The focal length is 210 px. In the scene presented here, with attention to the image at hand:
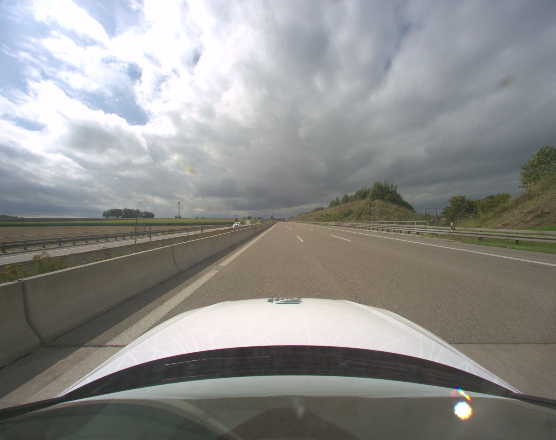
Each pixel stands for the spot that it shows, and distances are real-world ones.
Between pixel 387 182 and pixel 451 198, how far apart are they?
16705 millimetres

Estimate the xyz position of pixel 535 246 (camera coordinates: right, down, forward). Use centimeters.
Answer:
(1412, 150, 1159)

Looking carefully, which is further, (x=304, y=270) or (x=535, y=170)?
(x=535, y=170)

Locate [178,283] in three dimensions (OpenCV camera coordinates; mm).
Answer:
(-2504, 1556, 5051)

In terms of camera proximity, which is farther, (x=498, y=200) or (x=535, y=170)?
(x=535, y=170)

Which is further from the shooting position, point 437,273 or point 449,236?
point 449,236

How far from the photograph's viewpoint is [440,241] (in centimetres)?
1414

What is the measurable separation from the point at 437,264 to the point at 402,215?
5507 centimetres

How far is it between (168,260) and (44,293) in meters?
3.08

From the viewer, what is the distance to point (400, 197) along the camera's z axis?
7047 cm

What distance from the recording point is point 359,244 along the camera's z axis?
1303cm

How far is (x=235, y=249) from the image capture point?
11.1 m

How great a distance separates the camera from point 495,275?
562cm

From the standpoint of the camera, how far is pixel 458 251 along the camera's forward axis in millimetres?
9873

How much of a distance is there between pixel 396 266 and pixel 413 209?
71120mm

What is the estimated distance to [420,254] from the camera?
9.06 metres

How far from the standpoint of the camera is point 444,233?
15.8 metres

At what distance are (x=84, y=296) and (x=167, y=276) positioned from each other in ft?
6.96

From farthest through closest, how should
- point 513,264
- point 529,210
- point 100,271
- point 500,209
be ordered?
point 500,209
point 529,210
point 513,264
point 100,271

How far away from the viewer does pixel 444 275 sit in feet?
18.6

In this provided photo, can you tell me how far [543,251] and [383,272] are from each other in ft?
31.1

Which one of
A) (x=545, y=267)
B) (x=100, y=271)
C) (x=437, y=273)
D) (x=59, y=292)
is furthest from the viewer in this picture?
(x=545, y=267)

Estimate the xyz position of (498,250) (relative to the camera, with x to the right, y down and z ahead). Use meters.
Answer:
(10.40, 1.49, 9.98)
